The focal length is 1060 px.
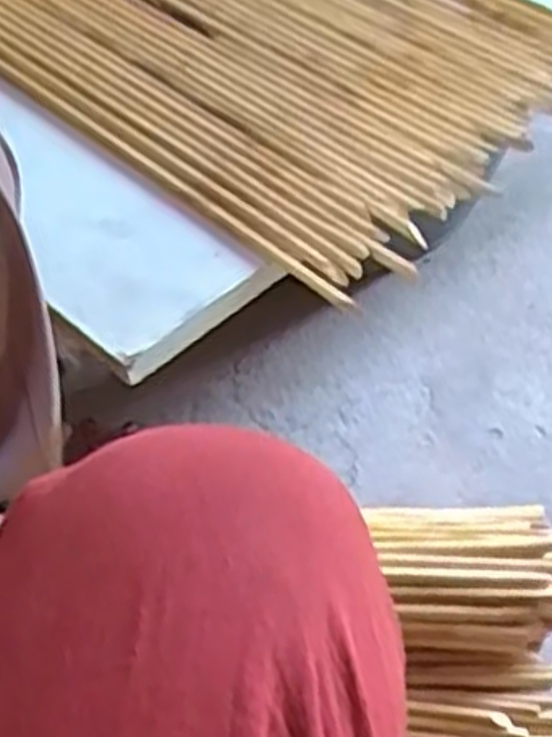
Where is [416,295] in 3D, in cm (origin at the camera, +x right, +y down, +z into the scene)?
(13.0, -6.7, 97.7)

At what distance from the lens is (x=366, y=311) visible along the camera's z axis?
954mm

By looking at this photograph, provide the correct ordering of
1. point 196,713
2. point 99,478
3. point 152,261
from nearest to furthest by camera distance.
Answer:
point 196,713
point 99,478
point 152,261

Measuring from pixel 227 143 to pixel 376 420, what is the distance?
0.251 m

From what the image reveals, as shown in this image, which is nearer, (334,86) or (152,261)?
(152,261)

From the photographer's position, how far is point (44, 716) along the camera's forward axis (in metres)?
0.320

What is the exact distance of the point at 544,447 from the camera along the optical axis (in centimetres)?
84.0

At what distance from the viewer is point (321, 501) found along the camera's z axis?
1.206 ft

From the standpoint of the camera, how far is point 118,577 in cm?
33.7

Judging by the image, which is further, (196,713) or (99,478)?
(99,478)

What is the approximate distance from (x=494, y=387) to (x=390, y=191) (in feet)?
0.693

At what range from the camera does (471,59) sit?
870 millimetres

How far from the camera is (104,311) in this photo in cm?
70.3

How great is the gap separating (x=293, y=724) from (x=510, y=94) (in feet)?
2.105

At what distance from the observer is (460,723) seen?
2.127 feet

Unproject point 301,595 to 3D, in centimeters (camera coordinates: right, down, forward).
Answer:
(0.9, 7.5, 34.6)

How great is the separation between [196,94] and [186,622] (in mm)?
612

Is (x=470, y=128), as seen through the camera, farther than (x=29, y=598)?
Yes

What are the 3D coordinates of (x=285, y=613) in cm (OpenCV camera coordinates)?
(0.3, 8.0, 34.0)

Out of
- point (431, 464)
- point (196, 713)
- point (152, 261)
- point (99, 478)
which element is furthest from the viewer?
point (431, 464)

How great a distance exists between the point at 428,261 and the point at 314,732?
2.400 ft

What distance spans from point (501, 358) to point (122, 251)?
0.348 metres

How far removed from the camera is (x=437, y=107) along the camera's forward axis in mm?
824
